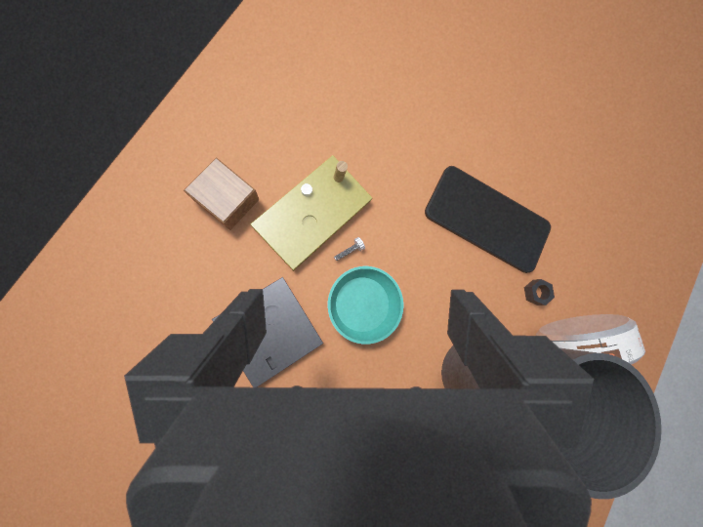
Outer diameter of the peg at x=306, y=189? about 0.4 in
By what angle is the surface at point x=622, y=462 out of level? about 88 deg
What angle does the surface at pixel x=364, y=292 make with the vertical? about 90 deg
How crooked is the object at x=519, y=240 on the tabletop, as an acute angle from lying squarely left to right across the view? about 27 deg
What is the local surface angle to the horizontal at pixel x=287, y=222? about 0 deg
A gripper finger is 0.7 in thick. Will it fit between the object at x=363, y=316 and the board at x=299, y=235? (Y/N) Y
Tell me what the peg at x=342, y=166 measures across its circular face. about 0.4 in
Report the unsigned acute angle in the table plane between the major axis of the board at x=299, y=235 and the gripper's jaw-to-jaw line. about 44 deg
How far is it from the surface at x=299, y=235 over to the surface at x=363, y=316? about 4.2 in
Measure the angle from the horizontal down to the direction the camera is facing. about 79 deg
